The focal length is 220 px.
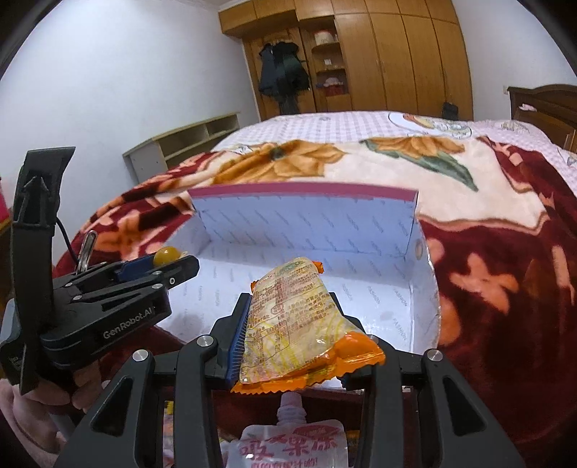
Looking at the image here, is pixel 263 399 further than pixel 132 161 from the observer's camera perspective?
No

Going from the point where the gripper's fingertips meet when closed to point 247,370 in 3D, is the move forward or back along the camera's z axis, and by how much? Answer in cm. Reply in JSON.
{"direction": "back", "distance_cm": 6.1}

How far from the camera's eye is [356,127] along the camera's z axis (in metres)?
0.704

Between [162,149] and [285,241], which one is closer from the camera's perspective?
[285,241]

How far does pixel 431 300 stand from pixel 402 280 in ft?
0.231

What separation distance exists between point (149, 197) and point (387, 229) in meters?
0.480

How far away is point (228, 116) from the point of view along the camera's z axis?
1.793 metres

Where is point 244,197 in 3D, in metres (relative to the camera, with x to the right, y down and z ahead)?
(-0.051, -0.049, 0.241)

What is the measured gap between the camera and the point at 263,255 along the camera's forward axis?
27.4 cm

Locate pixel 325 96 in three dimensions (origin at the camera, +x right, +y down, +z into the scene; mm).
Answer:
(478, -1945, 2473)

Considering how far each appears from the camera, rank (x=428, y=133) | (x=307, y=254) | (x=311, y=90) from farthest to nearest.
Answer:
(x=311, y=90), (x=428, y=133), (x=307, y=254)

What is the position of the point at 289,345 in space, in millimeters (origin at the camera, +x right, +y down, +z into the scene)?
(0, 37, 72)

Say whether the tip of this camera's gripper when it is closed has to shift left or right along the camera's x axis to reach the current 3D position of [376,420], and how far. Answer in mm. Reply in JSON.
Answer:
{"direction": "right", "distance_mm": 22}

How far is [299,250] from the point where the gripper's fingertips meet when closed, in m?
0.142

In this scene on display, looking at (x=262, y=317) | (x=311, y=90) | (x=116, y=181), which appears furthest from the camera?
(x=311, y=90)

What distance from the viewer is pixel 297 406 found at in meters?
0.123

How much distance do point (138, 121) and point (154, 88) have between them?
0.375 m

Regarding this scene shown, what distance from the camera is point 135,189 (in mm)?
415

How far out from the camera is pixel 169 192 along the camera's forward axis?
443 millimetres

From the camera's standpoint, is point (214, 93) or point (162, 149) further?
point (214, 93)

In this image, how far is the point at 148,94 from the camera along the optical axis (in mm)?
1227

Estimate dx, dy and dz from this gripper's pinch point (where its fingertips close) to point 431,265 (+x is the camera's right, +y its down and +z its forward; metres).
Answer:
(0.110, -0.018, 0.018)

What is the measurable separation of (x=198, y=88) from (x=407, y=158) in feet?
7.460

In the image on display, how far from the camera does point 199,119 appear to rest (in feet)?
6.113

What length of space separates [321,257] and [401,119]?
716 mm

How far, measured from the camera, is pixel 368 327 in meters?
0.173

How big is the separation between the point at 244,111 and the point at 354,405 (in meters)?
3.251
